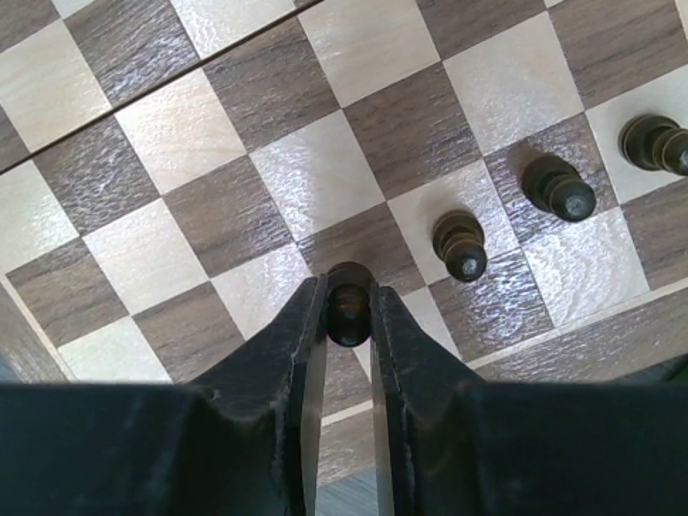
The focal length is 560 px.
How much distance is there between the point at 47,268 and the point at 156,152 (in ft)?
0.180

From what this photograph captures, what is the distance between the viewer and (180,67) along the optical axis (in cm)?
15.5

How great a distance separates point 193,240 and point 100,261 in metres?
0.032

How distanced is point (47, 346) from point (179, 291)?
5.2 centimetres

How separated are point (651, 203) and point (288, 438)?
0.133m

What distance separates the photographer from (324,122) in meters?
0.157

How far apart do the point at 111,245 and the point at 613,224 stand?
0.500 feet

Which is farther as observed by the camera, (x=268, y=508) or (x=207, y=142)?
(x=207, y=142)

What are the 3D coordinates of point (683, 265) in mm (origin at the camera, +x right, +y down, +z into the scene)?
(101, 2, 162)

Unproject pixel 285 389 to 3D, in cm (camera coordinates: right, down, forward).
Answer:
(-0.8, 1.9, 8.0)

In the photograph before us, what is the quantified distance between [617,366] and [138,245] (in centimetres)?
15.6

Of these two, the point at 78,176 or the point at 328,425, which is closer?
the point at 78,176

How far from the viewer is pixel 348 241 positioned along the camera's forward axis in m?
0.168

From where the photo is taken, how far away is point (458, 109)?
15.3 centimetres

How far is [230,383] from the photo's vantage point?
0.267 ft

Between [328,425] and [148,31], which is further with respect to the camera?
[328,425]

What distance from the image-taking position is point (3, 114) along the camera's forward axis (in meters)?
0.164

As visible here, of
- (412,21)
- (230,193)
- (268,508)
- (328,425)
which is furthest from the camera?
(328,425)

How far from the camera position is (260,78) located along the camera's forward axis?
15.4 cm

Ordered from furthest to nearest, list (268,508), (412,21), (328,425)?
(328,425) > (412,21) > (268,508)

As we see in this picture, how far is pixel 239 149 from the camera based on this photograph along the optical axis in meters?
0.161

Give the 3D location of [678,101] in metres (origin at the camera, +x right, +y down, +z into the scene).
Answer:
(0.092, -0.043, 0.147)

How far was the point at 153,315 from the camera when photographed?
7.17 inches
